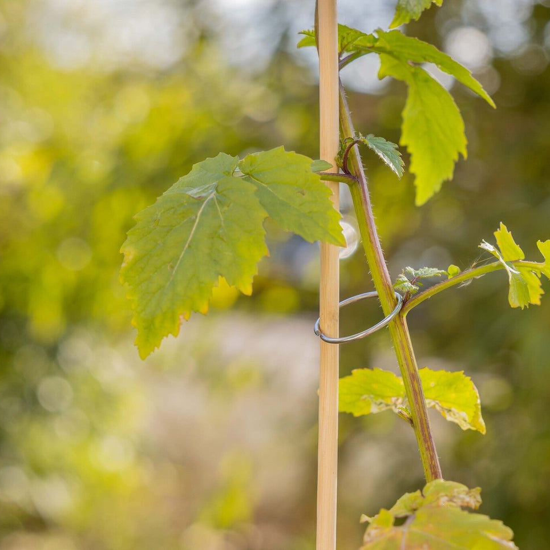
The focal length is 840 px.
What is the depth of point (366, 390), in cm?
33.5
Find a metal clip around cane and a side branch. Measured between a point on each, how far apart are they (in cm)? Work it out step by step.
Metal clip around cane: at (367, 330), depth ≈ 27.7 cm
Side branch: at (461, 279), depth ≈ 27.7 cm
Difference across the image ≈ 3.5 cm
Depth difference = 27.7 - 27.7 = 0.0 cm
Distance = √(difference across the image² + depth difference²) = √(3.5² + 0.0²) = 3.5 cm
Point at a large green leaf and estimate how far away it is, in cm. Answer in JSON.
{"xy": [216, 235], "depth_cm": 25.1}
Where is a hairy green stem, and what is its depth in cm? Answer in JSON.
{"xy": [388, 304], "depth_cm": 28.4}
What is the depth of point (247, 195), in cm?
25.5
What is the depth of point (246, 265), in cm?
24.8
